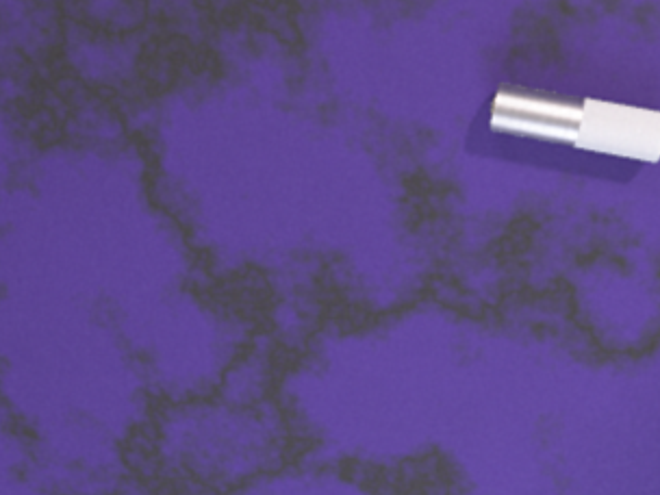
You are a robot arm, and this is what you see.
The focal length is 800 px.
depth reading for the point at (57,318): 41.4 cm
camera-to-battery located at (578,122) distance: 29.6 cm
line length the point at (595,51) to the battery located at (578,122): 3.0 cm
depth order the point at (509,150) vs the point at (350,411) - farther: the point at (350,411)
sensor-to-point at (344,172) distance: 34.6 cm
